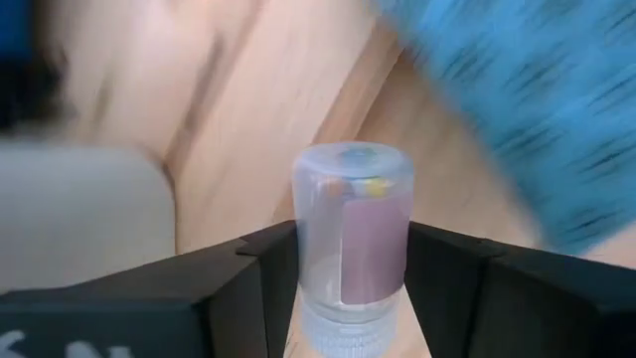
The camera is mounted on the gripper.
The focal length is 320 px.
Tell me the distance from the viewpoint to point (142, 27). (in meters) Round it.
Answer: 0.13m or so.
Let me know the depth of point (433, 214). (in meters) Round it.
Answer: Depth: 0.13m.
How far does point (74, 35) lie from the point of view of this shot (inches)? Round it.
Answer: I'd estimate 6in.
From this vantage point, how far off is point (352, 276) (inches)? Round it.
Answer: Somewhere near 4in.
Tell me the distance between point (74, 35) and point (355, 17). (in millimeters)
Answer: Just about 124mm.
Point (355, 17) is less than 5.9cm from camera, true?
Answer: no
